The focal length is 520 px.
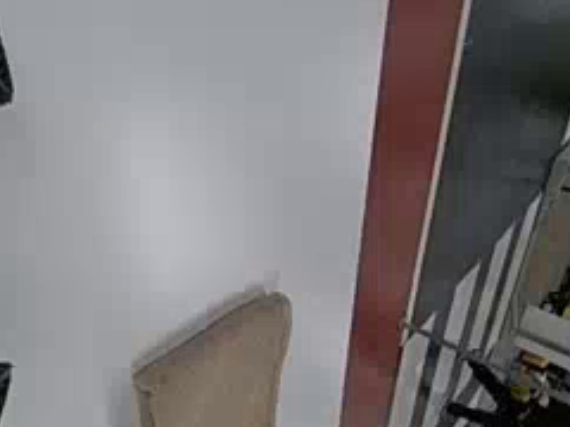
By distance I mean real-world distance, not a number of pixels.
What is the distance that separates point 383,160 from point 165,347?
2277 millimetres

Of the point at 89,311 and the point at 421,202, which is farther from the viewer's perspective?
the point at 421,202

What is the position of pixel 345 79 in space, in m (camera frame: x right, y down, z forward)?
(0.056, -0.128, 0.507)

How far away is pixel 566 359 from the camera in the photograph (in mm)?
6935

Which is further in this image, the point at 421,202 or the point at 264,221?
the point at 421,202

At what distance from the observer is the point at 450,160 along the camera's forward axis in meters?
3.347

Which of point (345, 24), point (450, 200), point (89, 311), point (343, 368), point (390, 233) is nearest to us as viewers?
point (89, 311)

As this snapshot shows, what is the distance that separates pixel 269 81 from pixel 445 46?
2581mm

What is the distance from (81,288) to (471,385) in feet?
22.563

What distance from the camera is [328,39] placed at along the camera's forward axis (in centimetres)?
46.5

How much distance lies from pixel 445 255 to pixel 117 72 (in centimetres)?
384.1

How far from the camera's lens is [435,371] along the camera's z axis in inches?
188.84

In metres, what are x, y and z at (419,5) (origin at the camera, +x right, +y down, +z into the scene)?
(0.576, -0.909, 2.375)

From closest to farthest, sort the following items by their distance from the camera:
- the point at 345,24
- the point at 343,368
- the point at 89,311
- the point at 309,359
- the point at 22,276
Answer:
the point at 22,276, the point at 89,311, the point at 345,24, the point at 309,359, the point at 343,368

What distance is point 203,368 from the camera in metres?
0.424

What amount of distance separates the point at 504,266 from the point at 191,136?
5.919m

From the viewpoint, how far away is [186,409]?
42.2cm

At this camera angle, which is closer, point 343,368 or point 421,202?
point 343,368

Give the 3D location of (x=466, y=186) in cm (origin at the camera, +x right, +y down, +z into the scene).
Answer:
(124.9, -18.6, 379.2)

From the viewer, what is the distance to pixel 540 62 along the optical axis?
14.153ft

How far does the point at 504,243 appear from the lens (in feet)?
17.679

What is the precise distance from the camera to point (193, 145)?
1.212 feet

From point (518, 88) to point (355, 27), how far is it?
400.0 centimetres
